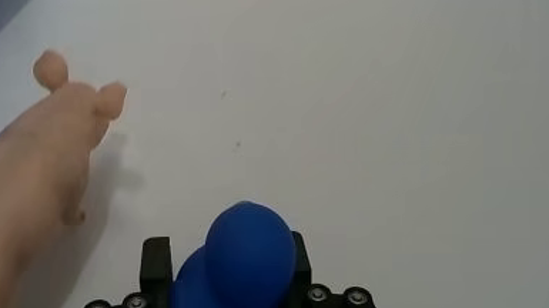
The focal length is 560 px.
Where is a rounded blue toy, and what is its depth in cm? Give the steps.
Pixel: (248, 228)
Edges: (173, 289), (290, 285)
Apparent span = sqrt((290 - 173)**2 + (289 - 285)**2) = 117 px
Real span ~ 3.2 cm
Depth = focal length * real span / apparent span = 560 * 3.2 / 117 = 15.3 cm
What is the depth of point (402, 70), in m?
0.261
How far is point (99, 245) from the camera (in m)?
0.187
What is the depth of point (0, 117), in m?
0.211
